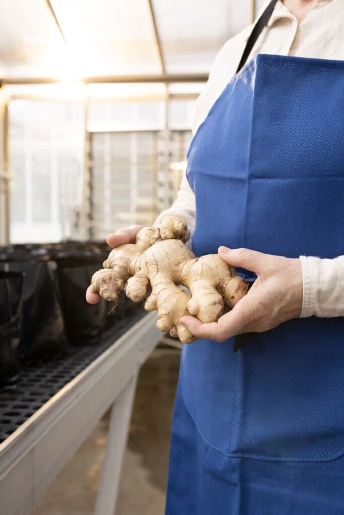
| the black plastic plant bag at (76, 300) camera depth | 159.0 cm |
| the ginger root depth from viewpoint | 102.1 cm |
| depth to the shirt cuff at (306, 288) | 95.0 cm |
